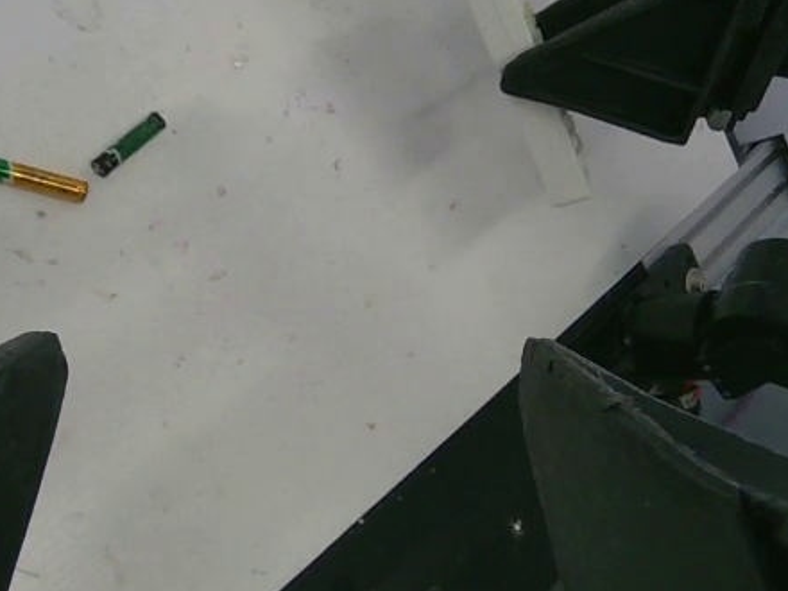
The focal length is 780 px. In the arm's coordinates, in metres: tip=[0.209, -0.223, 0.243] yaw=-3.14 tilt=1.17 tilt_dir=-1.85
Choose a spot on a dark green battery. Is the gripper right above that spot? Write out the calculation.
Dark green battery: pixel (154, 124)
Where the gripper would land: (16, 385)
Error right in the picture ≈ 0.052 m
Error up in the picture ≈ 0.130 m
Picture right, in the arm's axes = (cos(yaw), sin(yaw)) = (cos(-3.14), sin(-3.14)) = (-1.000, -0.002)
Picture up, in the arm's axes = (-sin(yaw), cos(yaw)) = (0.002, -1.000)
Move = error right * picture right + error up * picture up = 0.052 * (-1.000, -0.002) + 0.130 * (0.002, -1.000) = (-0.052, -0.130) m
Target = tip + move = (0.209, -0.223) + (-0.052, -0.130) = (0.157, -0.353) m
Distance to move = sqrt((-0.052)^2 + (-0.130)^2) = 0.140 m
Lined up (within 0.02 m)? 0.140 >= 0.02, so no
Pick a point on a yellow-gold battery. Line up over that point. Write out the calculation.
Yellow-gold battery: pixel (17, 174)
Where the gripper would land: (16, 385)
Error right in the picture ≈ -0.010 m
Error up in the picture ≈ 0.093 m
Picture right, in the arm's axes = (cos(yaw), sin(yaw)) = (cos(-3.14), sin(-3.14)) = (-1.000, -0.002)
Picture up, in the arm's axes = (-sin(yaw), cos(yaw)) = (0.002, -1.000)
Move = error right * picture right + error up * picture up = -0.010 * (-1.000, -0.002) + 0.093 * (0.002, -1.000) = (0.010, -0.093) m
Target = tip + move = (0.209, -0.223) + (0.010, -0.093) = (0.219, -0.316) m
Distance to move = sqrt(0.010^2 + (-0.093)^2) = 0.094 m
Already lined up (within 0.02 m)? 0.094 >= 0.02, so no
